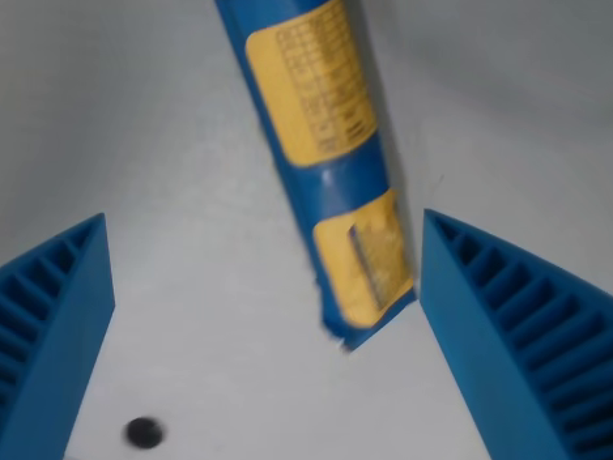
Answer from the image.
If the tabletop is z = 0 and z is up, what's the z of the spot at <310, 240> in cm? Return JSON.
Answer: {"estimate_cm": 2.1}
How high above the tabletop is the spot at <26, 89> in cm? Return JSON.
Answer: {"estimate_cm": 0.0}
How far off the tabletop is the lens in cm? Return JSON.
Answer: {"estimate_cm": 28.0}
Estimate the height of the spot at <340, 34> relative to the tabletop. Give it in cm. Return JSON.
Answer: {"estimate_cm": 2.4}
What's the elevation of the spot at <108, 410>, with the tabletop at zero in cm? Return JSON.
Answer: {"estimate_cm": 0.0}
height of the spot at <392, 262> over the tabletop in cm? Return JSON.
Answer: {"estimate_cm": 2.4}
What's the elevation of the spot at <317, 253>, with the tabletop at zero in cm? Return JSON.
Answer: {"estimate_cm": 2.3}
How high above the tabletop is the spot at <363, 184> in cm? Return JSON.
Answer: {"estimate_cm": 2.7}
